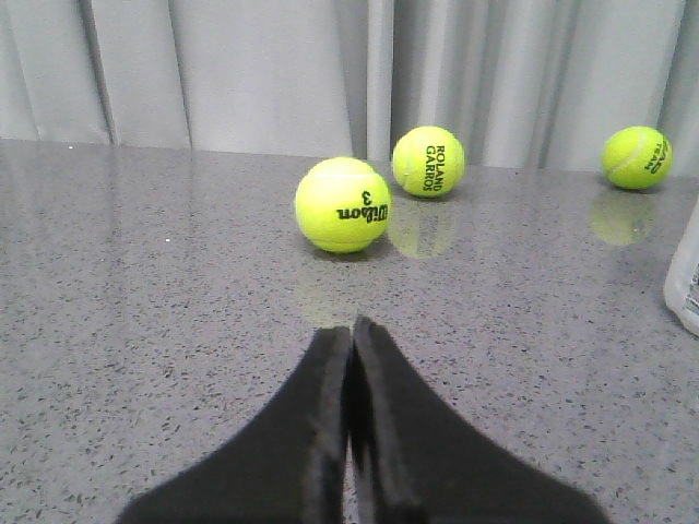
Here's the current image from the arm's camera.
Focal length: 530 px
Out of point x=452, y=326 and point x=649, y=122, the one further from the camera is point x=649, y=122.
Measured from the camera, point x=355, y=61 is 0.615 metres away.
The z-distance from the camera to point x=276, y=278 is 0.348 metres.
Out of point x=583, y=455 and point x=472, y=464, the one further from the camera is point x=583, y=455.
